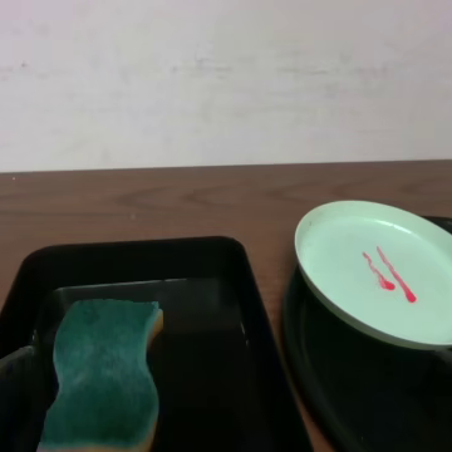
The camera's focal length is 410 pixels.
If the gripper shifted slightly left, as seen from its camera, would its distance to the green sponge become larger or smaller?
smaller
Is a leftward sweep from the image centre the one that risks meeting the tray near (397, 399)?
no
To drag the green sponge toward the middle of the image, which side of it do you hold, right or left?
right
